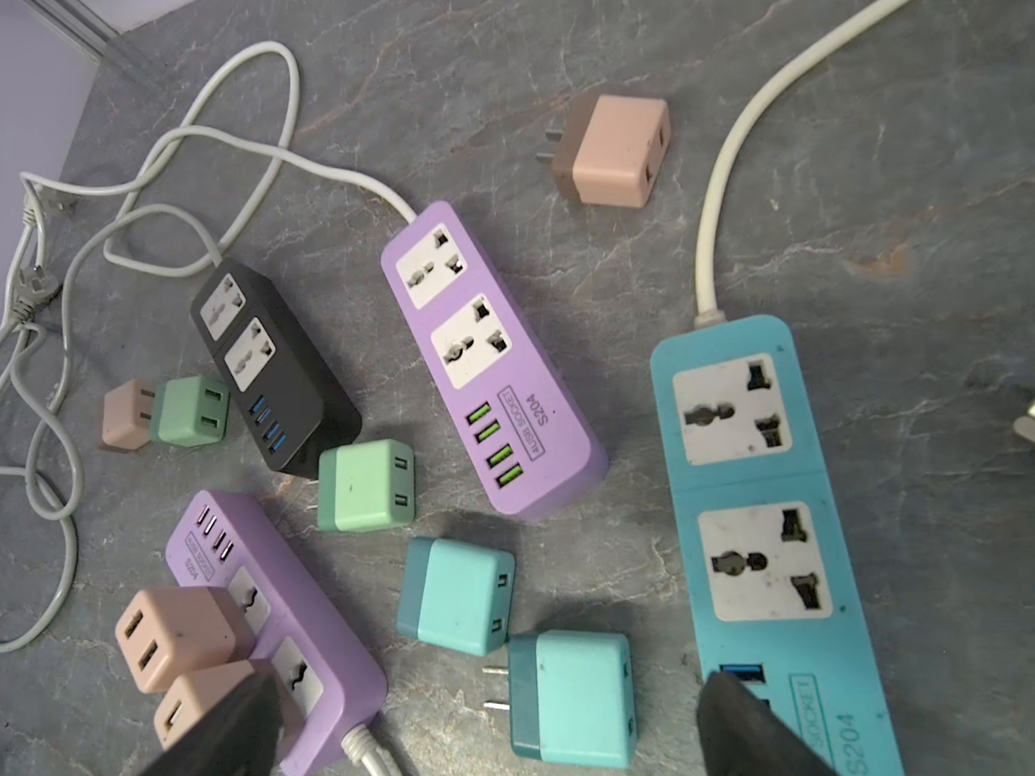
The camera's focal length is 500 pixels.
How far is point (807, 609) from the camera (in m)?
0.154
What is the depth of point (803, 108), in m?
0.220
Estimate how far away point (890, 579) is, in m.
0.172
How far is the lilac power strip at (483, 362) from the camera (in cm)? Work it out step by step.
True span ≈ 5.0 cm
Opposite edges: (439, 389), (532, 335)
Span in the image = √((532 - 439)² + (389 - 335)²) = 108 px
Distance from the camera = focal length · true span / span in the image = 500 · 5.0 / 108 = 23.1 cm
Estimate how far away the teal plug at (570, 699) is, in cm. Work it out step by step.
True span ≈ 4.7 cm
Opposite edges: (510, 699), (634, 699)
Span in the image = 634 - 510 = 124 px
Distance from the camera = focal length · true span / span in the image = 500 · 4.7 / 124 = 19.0 cm
